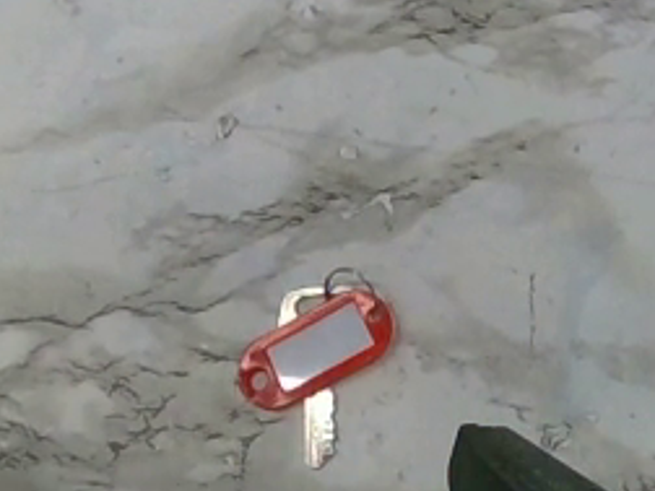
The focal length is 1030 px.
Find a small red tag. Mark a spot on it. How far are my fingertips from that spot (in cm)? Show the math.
Where the fingertips would meet: at (197, 445), depth ≈ 14.9 cm
Small red tag: at (346, 333), depth ≈ 29.3 cm
Forward = object depth - fingertip depth = 29.3 - 14.9 = 14.4 cm
Right of the fingertips ≈ 3.6 cm
Down from the fingertips ≈ -1.4 cm
Straight-line distance = √(forward² + right² + down²) = √(14.4² + 3.6² + (-1.4)²) = 14.9 cm
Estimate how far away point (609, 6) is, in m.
0.294
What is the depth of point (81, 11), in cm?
35.1
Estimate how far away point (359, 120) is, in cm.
31.1
